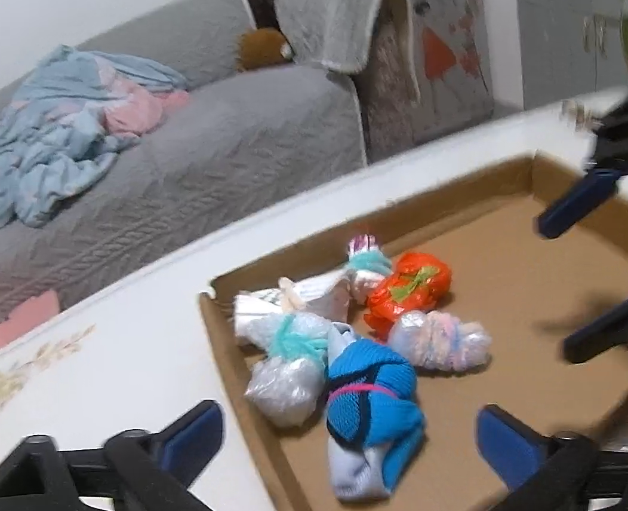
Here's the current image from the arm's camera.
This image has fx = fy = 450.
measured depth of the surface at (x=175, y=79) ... 1363 millimeters
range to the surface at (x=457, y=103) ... 1538 millimeters
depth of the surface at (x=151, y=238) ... 1058 millimeters
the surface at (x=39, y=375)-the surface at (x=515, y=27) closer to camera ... the surface at (x=39, y=375)
